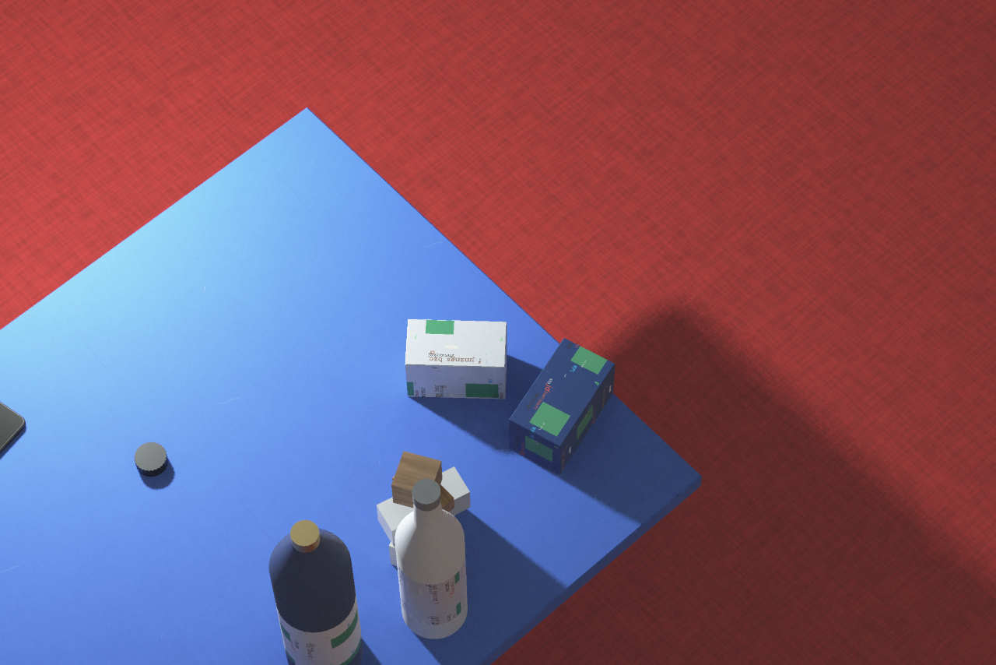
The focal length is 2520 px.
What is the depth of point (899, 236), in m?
3.882
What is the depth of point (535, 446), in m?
2.962
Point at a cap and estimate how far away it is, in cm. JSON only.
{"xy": [151, 459], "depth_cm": 298.5}
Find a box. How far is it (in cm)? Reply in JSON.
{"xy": [561, 406], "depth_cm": 295.2}
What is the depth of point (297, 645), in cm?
276.4
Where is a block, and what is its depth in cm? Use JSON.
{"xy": [412, 473], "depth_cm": 281.1}
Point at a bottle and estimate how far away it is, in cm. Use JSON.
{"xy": [316, 597], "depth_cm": 265.1}
